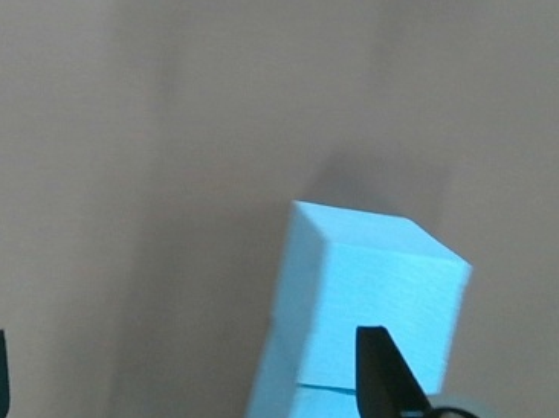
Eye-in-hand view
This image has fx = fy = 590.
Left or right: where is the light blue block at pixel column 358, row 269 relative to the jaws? I'm going with right.
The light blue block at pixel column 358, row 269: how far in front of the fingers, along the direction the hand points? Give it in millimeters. 64 millimeters from the fingertips.
